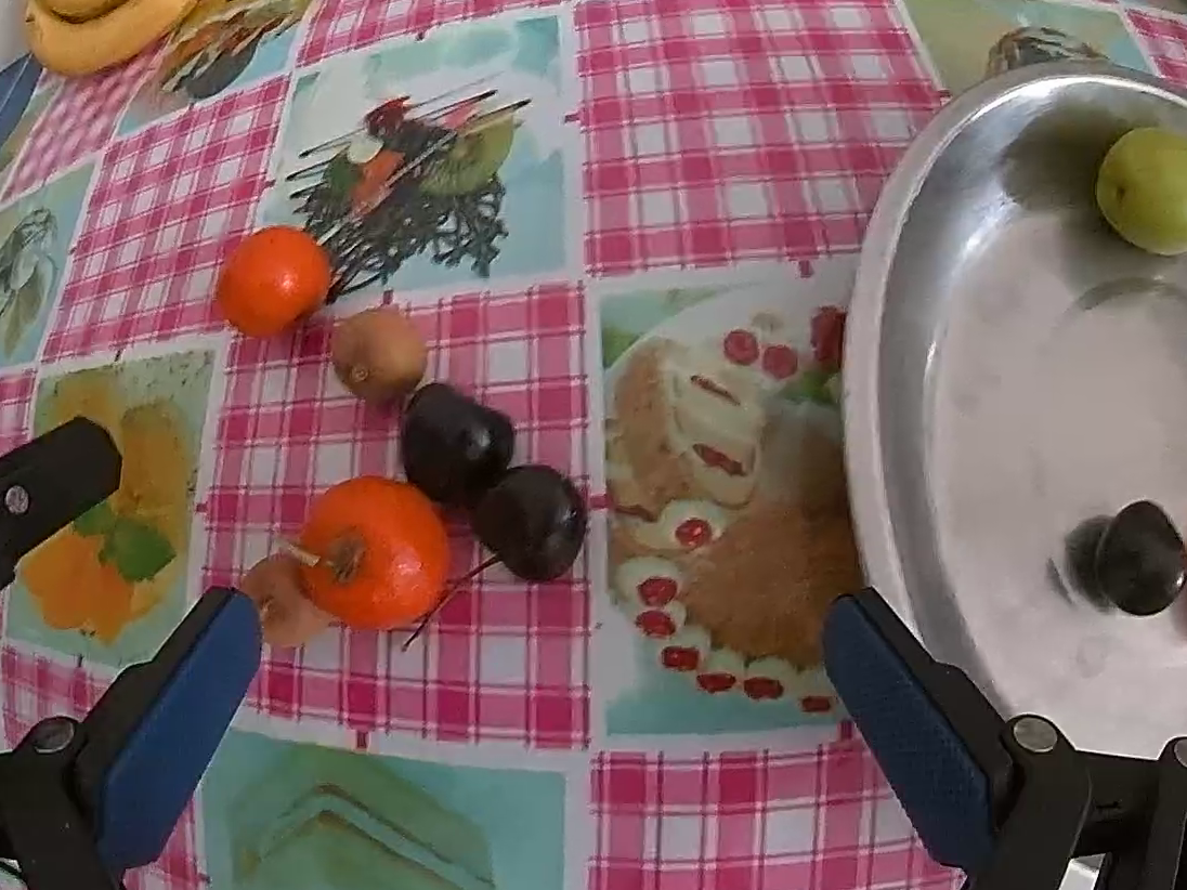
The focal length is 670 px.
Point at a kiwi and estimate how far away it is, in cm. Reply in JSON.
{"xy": [379, 354], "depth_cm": 16.7}
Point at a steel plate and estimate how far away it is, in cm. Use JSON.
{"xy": [952, 351], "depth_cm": 14.9}
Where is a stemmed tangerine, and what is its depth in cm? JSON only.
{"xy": [372, 549], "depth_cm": 14.1}
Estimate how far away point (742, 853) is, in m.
0.125
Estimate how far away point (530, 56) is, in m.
0.218
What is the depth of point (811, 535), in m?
0.147
